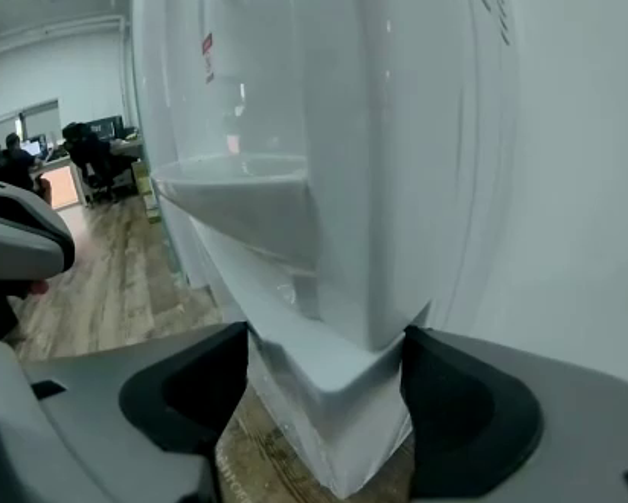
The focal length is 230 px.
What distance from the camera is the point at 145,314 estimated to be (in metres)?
0.686

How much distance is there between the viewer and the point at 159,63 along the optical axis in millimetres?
458

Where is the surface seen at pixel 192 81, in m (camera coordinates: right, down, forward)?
(-0.132, -0.177, 0.189)

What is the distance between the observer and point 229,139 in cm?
16.3

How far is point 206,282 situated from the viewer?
80.4cm

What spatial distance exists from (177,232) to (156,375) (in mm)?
765

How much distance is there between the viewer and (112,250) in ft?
3.848

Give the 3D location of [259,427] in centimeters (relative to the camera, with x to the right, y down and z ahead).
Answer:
(-10.3, 34.0, 39.3)

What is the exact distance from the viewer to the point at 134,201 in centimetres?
232.0

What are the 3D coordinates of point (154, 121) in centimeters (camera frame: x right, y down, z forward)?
(-46.8, -36.1, 52.5)

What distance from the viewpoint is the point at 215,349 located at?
2.80 inches

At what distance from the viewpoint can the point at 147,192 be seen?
1.460 metres

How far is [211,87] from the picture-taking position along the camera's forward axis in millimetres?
160
